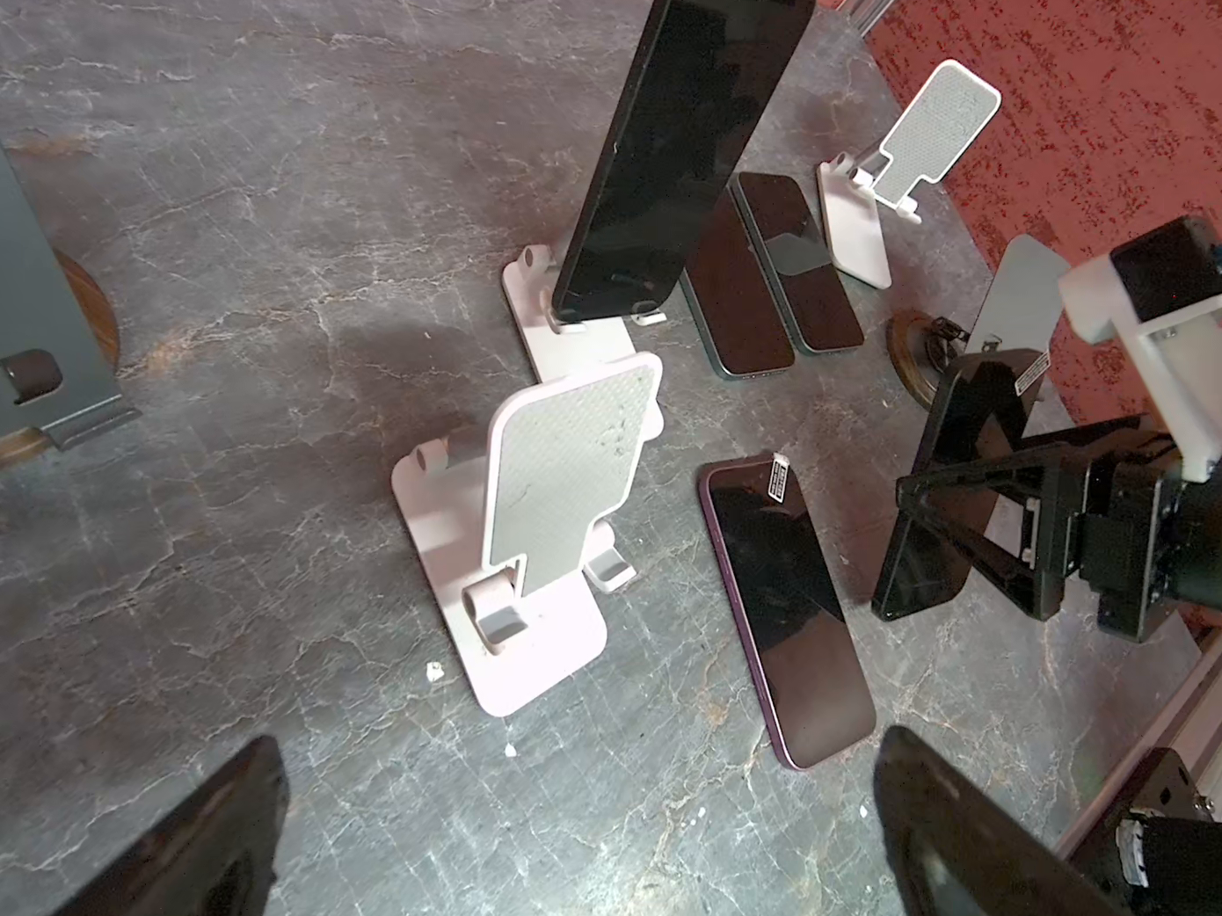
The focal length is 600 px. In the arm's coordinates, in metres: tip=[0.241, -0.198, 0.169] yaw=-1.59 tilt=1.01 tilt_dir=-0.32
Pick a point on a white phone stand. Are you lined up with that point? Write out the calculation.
White phone stand: at (508, 497)
Where the gripper would land if lowered vertically: (391, 760)
Gap right in the picture ≈ 0.010 m
Gap up in the picture ≈ 0.068 m
Picture right, in the arm's axes = (cos(yaw), sin(yaw)) = (cos(-1.59), sin(-1.59)) = (-0.019, -1.000)
Picture up, in the arm's axes = (-sin(yaw), cos(yaw)) = (1.000, -0.019)
Move = gap right × picture right + gap up × picture up = 0.010 × (-0.019, -1.000) + 0.068 × (1.000, -0.019) = (0.068, -0.011) m
Target = tip + move = (0.241, -0.198) + (0.068, -0.011) = (0.309, -0.209) m
Distance to move = √(0.068² + (-0.011)²) = 0.069 m
Lined up (within 0.02 m)? 0.069 ≥ 0.02, so no
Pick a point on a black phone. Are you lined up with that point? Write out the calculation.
Black phone: at (795, 256)
Where the gripper would land if lowered vertically: (391, 760)
Gap right in the picture ≈ 0.253 m
Gap up in the picture ≈ 0.313 m
Picture right, in the arm's axes = (cos(yaw), sin(yaw)) = (cos(-1.59), sin(-1.59)) = (-0.019, -1.000)
Picture up, in the arm's axes = (-sin(yaw), cos(yaw)) = (1.000, -0.019)
Move = gap right × picture right + gap up × picture up = 0.253 × (-0.019, -1.000) + 0.313 × (1.000, -0.019) = (0.308, -0.259) m
Target = tip + move = (0.241, -0.198) + (0.308, -0.259) = (0.549, -0.457) m
Distance to move = √(0.308² + (-0.259)²) = 0.402 m
Lined up (within 0.02 m)? 0.402 ≥ 0.02, so no
